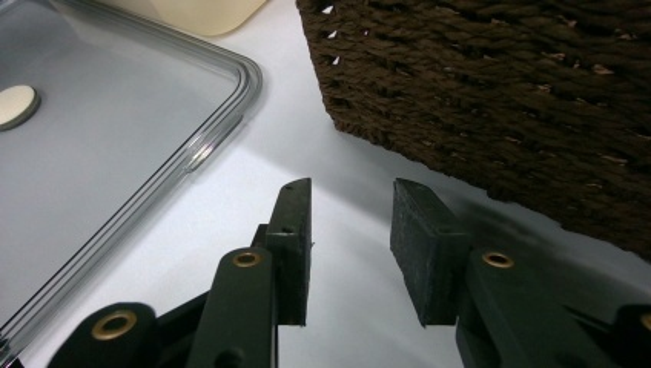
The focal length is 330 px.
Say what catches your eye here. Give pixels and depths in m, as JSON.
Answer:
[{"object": "brown wicker basket", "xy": [498, 85], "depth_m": 0.098}]

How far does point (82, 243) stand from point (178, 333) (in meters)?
0.126

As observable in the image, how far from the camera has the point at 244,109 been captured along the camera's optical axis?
18.2 centimetres

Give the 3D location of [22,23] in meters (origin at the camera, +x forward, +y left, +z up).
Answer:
(0.276, 0.251, 0.133)

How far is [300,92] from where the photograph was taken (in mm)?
184

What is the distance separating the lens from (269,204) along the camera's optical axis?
0.150 metres

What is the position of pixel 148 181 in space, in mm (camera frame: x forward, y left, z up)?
(166, 88, 1)

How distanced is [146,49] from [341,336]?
22.3cm

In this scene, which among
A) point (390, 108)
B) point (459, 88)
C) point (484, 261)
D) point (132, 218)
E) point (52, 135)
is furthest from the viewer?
point (52, 135)

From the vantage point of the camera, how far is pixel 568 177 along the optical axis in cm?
10.6

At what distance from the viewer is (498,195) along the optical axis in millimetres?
131

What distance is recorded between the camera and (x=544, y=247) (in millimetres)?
122

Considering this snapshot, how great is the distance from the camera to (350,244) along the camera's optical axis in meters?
0.134

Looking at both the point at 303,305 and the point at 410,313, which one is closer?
the point at 303,305

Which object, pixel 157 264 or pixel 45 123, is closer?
pixel 157 264

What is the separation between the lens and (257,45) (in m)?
0.212

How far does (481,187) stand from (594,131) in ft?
0.157

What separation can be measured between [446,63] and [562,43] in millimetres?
31
